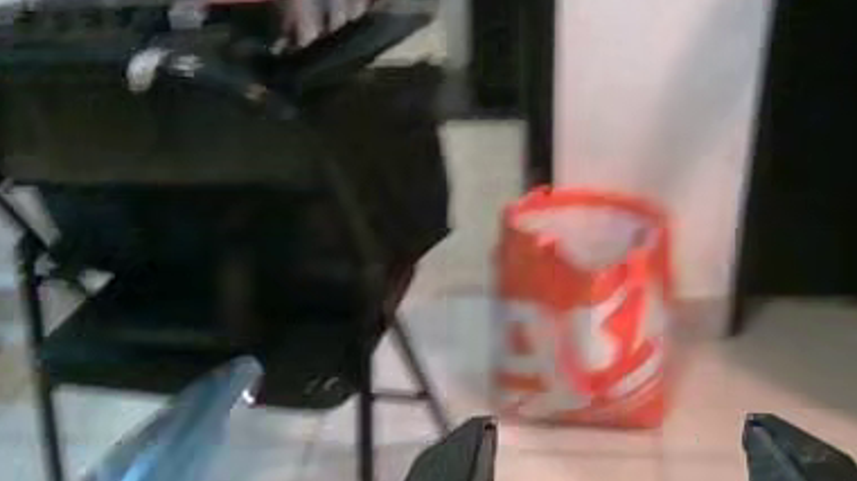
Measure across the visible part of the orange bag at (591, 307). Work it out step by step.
Actual size ≈ 24.2 cm
Edges: (500, 306), (669, 309)
Size in the image = sqrt((669 - 500)^2 + (309 - 306)^2) = 169 px
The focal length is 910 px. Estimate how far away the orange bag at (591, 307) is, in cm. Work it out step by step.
Distance from the camera = focal length * actual size / size in the image = 910 * 24.2 / 169 = 130.3 cm
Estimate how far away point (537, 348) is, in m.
1.310
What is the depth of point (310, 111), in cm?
85.2
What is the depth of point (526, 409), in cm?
136.4
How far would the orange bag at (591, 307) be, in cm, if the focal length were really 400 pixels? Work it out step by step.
Distance from the camera = focal length * actual size / size in the image = 400 * 24.2 / 169 = 57.3 cm
